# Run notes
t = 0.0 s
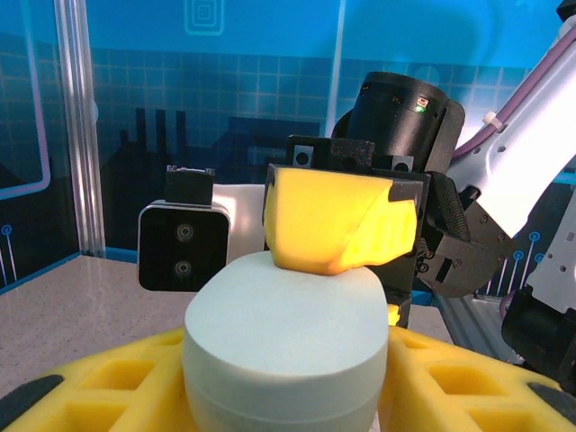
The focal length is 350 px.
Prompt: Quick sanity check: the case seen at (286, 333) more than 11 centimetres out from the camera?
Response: No.

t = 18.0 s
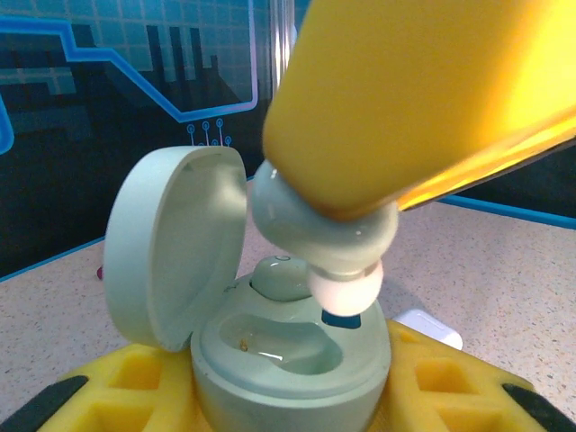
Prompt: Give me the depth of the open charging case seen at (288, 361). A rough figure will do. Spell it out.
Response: Seven centimetres.

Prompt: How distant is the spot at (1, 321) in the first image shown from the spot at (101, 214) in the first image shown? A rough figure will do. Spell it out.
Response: Thirty-one centimetres.

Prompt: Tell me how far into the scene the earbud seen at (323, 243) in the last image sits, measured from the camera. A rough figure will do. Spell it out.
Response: Five centimetres.

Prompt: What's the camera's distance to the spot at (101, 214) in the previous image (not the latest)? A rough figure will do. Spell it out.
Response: Seventy-six centimetres.

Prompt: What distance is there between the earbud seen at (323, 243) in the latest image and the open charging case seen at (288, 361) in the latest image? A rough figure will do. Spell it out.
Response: Three centimetres.

